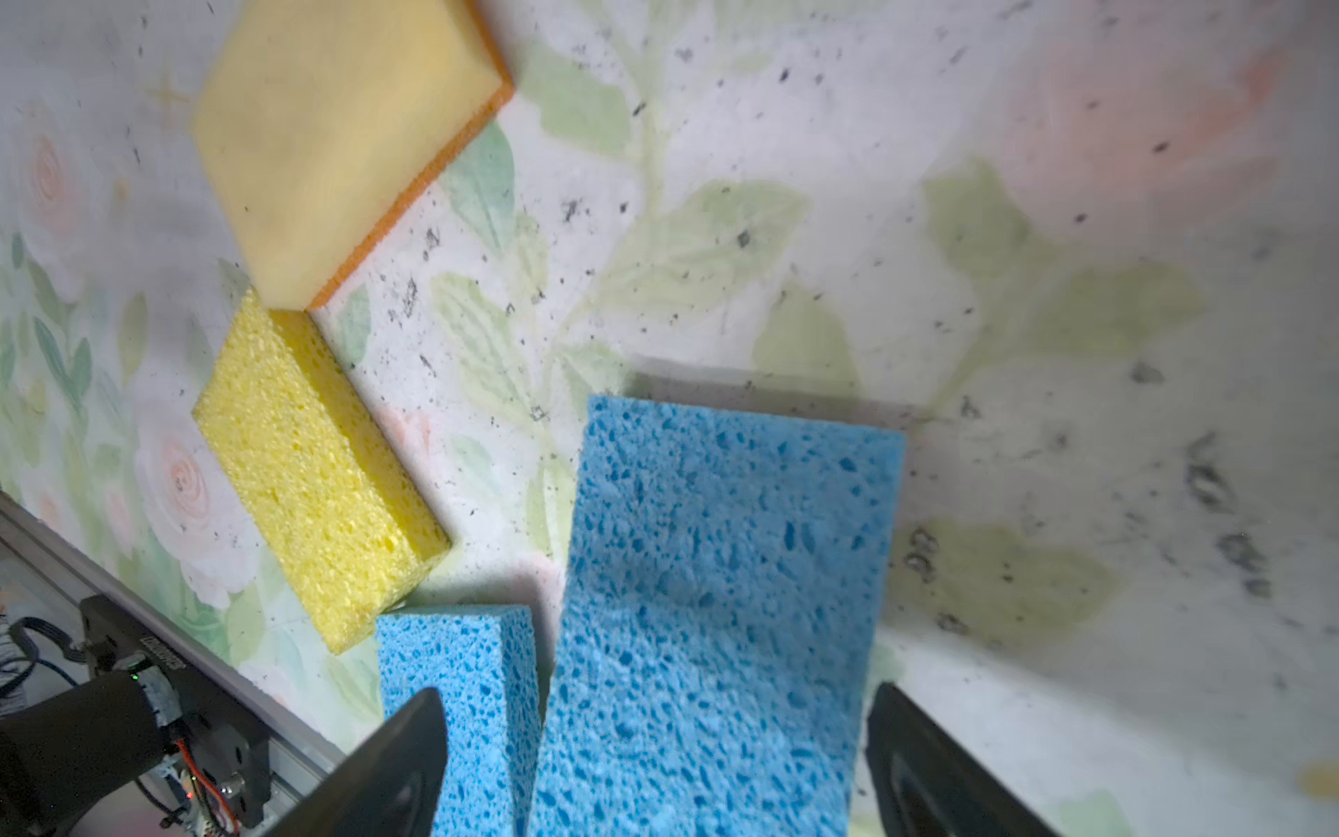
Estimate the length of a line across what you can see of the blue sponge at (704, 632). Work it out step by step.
True size: about 7.0 cm
Opposite edges: (563, 612), (868, 656)
Apparent size = sqrt((868 - 563)^2 + (656 - 612)^2) = 308 px
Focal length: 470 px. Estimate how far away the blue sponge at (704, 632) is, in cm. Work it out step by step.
Distance = focal length * true size / apparent size = 470 * 7.0 / 308 = 10.7 cm
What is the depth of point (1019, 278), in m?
0.097
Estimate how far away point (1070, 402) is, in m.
0.097
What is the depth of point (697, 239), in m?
0.122
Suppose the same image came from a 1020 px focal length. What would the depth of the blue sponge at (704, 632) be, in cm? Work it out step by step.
Distance = focal length * true size / apparent size = 1020 * 7.0 / 308 = 23.2 cm
